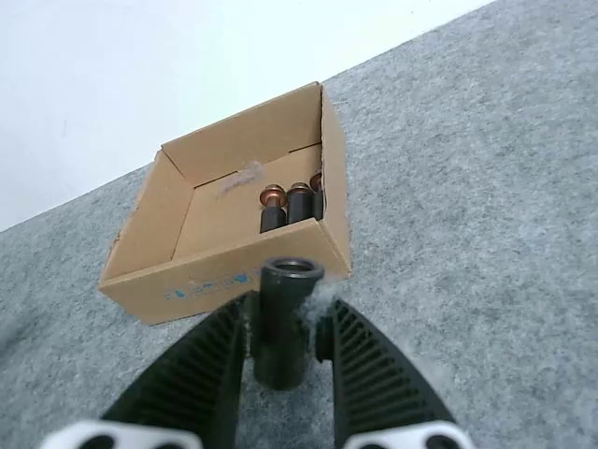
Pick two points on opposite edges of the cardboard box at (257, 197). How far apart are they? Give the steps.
True size ≈ 15.6 cm
Edges: (120, 232), (345, 176)
Size in pixels = √((345 − 120)² + (232 − 176)²) = 232 px
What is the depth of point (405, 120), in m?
0.31
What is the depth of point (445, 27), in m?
0.39
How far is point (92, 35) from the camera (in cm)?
38.2
